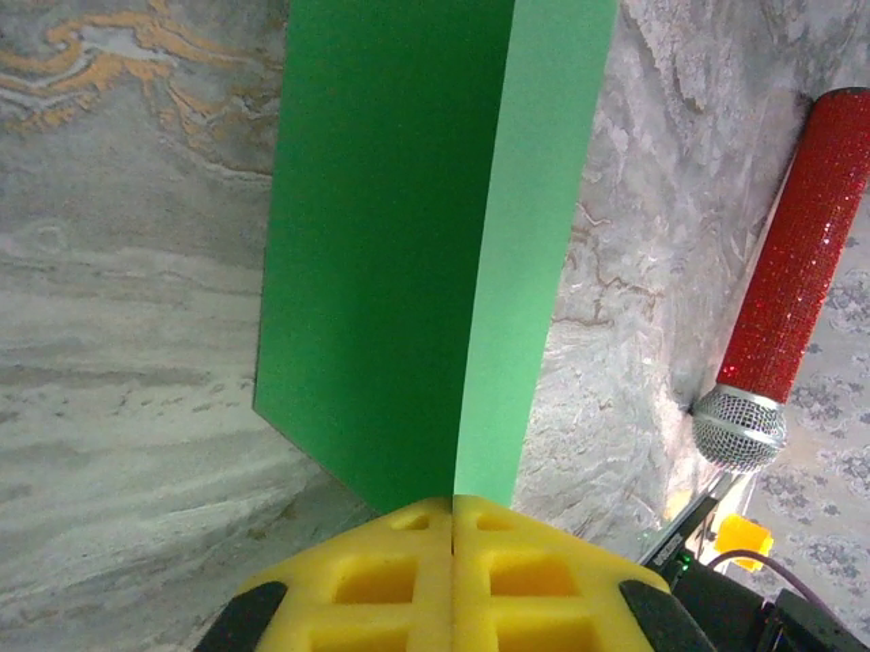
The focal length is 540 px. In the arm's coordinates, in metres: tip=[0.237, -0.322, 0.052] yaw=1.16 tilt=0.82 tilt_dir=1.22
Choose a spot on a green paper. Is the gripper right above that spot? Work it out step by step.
Green paper: at (432, 136)
Going straight down, the gripper lands at: (320, 440)
Error right in the image ≈ 0.004 m
Error up in the image ≈ 0.064 m
Image right, in the arm's axes = (cos(yaw), sin(yaw)) = (cos(1.16), sin(1.16)) = (0.399, 0.917)
Image up, in the arm's axes = (-sin(yaw), cos(yaw)) = (-0.917, 0.399)
Move = error right × image right + error up × image up = 0.004 × (0.399, 0.917) + 0.064 × (-0.917, 0.399) = (-0.057, 0.029) m
Target = tip + move = (0.237, -0.322) + (-0.057, 0.029) = (0.180, -0.293) m
Length of the move = √((-0.057)² + 0.029²) = 0.064 m
Lined up (within 0.02 m)? 0.064 ≥ 0.02, so no
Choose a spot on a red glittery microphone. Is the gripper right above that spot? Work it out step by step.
Red glittery microphone: at (738, 417)
Going straight down, the gripper lands at: (320, 440)
Error right in the image ≈ 0.247 m
Error up in the image ≈ -0.097 m (measured in the arm's xy plane; from this camera angle, the point appears above the landing spot)
Image right, in the arm's axes = (cos(yaw), sin(yaw)) = (cos(1.16), sin(1.16)) = (0.399, 0.917)
Image up, in the arm's axes = (-sin(yaw), cos(yaw)) = (-0.917, 0.399)
Move = error right × image right + error up × image up = 0.247 × (0.399, 0.917) + (-0.097) × (-0.917, 0.399) = (0.188, 0.188) m
Target = tip + move = (0.237, -0.322) + (0.188, 0.188) = (0.425, -0.134) m
Length of the move = √(0.188² + 0.188²) = 0.266 m
Lined up (within 0.02 m)? 0.266 ≥ 0.02, so no
